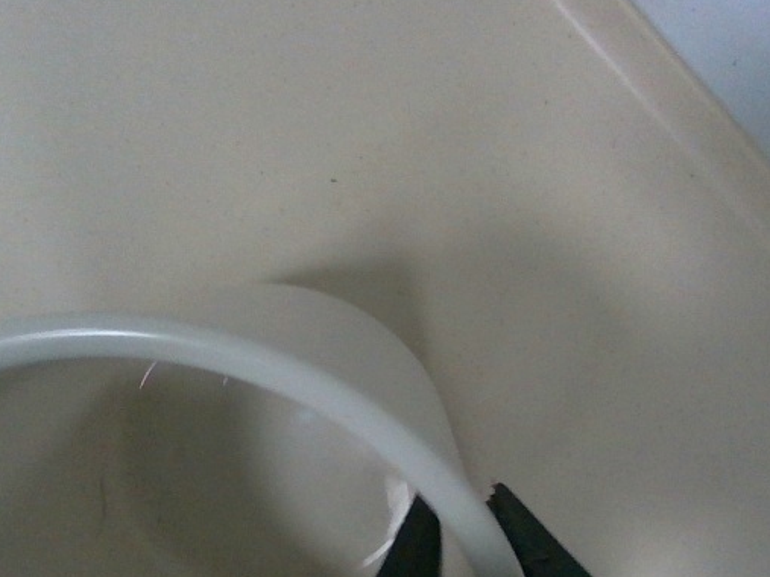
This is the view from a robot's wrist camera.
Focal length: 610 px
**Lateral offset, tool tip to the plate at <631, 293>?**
0.057 m to the right

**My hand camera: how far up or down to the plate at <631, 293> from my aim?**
0.004 m up

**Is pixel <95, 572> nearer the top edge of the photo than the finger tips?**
no

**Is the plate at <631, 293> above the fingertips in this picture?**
yes

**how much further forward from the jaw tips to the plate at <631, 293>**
0.075 m

